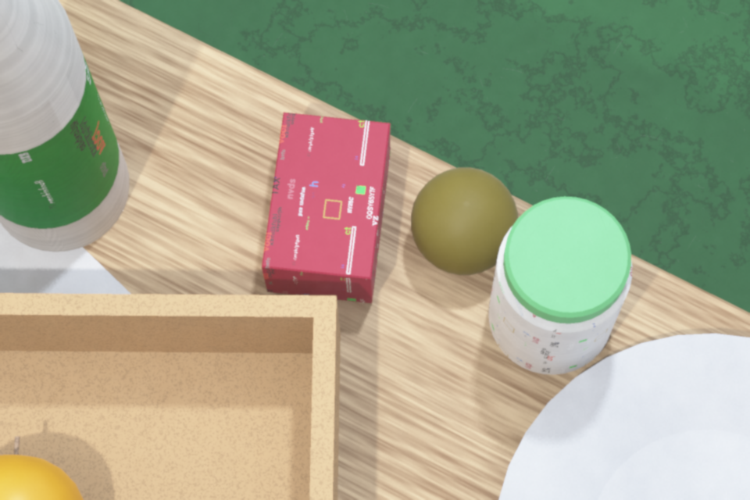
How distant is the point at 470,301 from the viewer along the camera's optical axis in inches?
38.96

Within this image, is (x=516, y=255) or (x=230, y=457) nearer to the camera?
(x=516, y=255)

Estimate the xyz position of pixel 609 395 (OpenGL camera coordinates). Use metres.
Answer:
(0.122, -0.076, -0.959)

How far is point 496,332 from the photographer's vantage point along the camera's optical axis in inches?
37.91

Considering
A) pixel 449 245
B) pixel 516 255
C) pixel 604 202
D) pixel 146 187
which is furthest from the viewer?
pixel 604 202

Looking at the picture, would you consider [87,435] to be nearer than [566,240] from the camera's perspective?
No

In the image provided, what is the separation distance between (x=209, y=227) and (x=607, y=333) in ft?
0.736

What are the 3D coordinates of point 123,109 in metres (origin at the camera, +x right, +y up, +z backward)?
(-0.140, 0.078, -1.025)

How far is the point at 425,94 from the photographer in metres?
1.859

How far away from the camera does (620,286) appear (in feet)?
2.877

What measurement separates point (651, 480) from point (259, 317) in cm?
22.2

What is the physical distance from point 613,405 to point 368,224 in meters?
0.158

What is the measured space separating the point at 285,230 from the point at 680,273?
3.000 ft

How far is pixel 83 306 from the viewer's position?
913 mm

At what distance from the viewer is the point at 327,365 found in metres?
0.903

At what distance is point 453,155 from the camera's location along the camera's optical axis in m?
1.839

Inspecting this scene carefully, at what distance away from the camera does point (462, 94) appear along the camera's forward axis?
6.098 ft
